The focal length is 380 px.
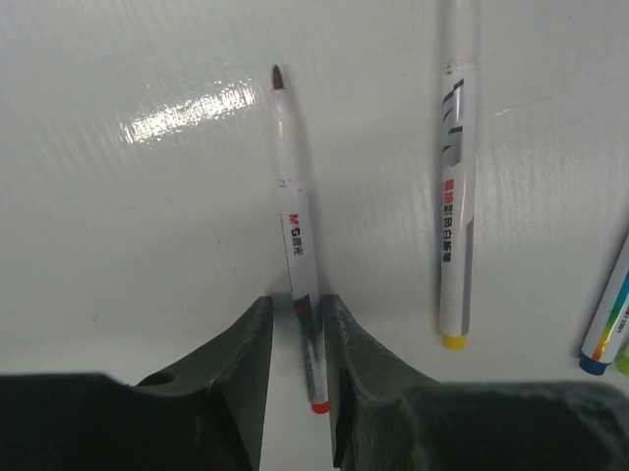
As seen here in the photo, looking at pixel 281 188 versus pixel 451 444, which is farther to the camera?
pixel 281 188

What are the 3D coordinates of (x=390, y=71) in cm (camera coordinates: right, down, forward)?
(2.2, -5.2, 11.7)

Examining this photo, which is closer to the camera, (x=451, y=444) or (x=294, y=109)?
(x=451, y=444)

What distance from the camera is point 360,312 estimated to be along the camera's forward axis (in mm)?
151

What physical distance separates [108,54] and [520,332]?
17.8 centimetres

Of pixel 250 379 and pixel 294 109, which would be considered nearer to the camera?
pixel 250 379

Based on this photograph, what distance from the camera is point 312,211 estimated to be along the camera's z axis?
0.14m

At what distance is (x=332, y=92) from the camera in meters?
0.12

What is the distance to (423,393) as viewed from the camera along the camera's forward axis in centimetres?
3.5

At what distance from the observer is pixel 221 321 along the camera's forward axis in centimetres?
15.5

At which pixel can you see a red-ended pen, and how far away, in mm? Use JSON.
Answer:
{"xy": [298, 245], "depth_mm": 138}

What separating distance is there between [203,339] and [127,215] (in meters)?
0.06

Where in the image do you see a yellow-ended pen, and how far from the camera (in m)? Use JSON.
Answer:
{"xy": [455, 196], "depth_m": 0.124}

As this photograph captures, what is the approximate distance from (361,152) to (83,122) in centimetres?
9.3

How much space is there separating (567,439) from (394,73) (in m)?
0.11

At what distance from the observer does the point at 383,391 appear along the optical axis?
6.6cm

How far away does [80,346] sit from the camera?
0.532 feet

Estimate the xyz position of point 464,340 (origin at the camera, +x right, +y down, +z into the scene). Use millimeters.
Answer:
(56, 39, 147)

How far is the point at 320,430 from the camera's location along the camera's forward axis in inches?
7.02
